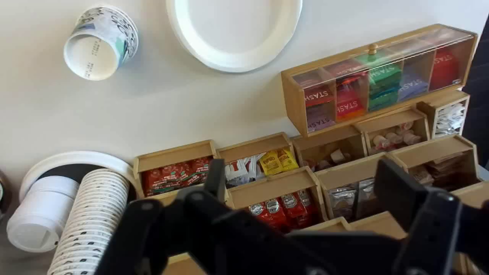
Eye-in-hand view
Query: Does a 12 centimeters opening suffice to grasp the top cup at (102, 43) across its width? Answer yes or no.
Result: Yes.
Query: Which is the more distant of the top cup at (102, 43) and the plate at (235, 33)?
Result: The plate.
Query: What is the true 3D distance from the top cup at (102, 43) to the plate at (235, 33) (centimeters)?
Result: 22.9 centimeters.
